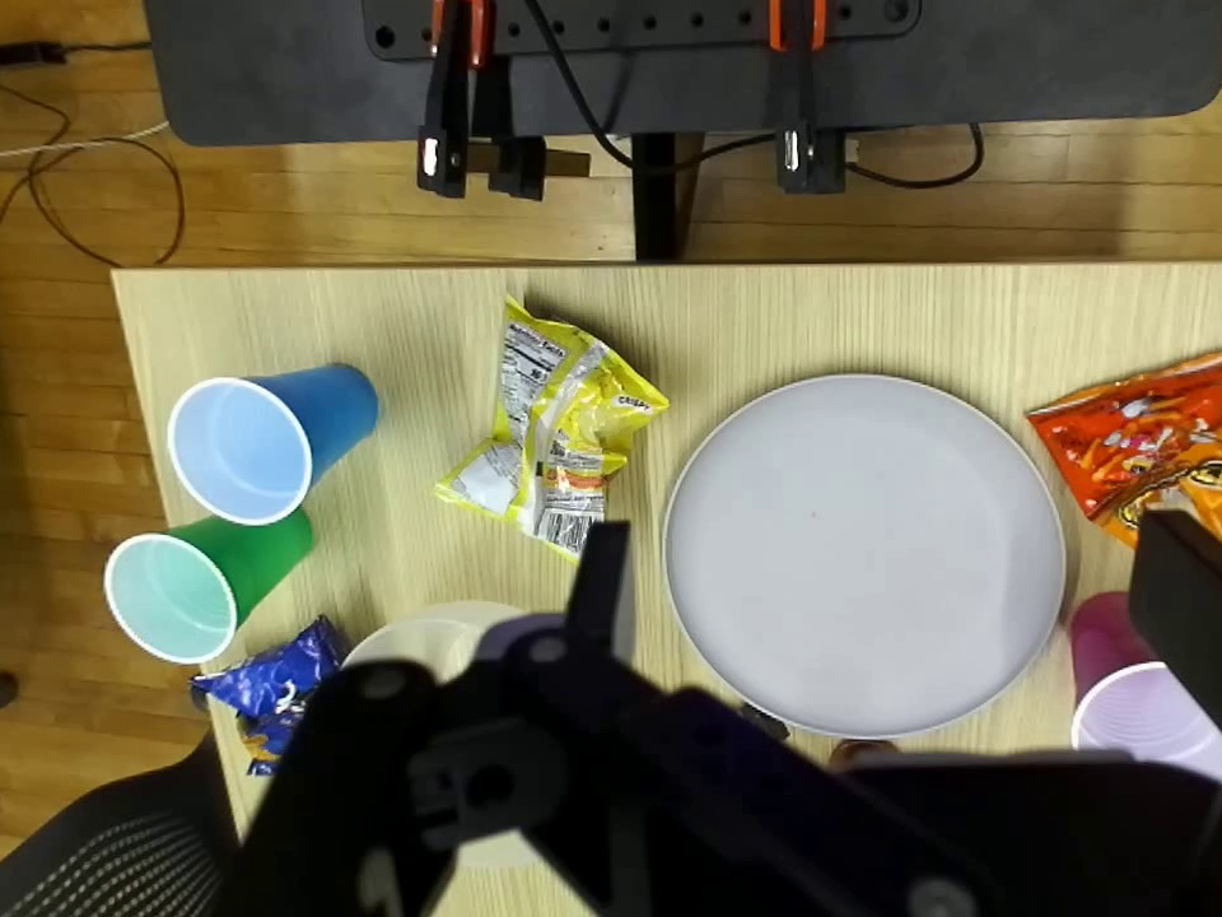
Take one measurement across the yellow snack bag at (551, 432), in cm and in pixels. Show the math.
Real span ≈ 13.0 cm
Endpoints: (512, 522), (593, 338)
Span in the image = sqrt((593 - 512)^2 + (522 - 338)^2) = 201 px
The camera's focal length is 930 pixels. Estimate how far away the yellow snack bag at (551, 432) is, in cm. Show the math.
Distance from the camera = focal length * real span / span in the image = 930 * 13.0 / 201 = 60.1 cm
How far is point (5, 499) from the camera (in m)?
1.694
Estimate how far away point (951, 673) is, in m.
0.643
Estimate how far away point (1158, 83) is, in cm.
53.0
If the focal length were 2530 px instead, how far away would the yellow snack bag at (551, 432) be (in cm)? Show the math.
Distance from the camera = focal length * real span / span in the image = 2530 * 13.0 / 201 = 163.6 cm
